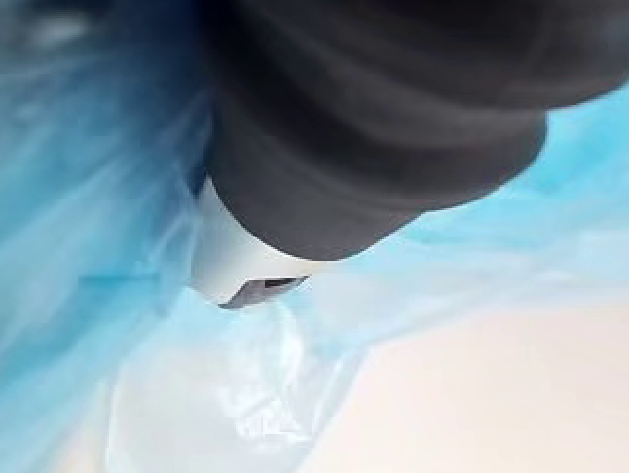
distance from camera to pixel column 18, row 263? 4 in
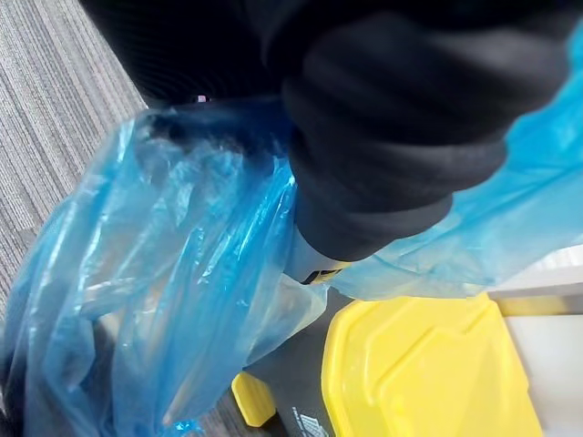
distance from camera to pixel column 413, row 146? 2 in
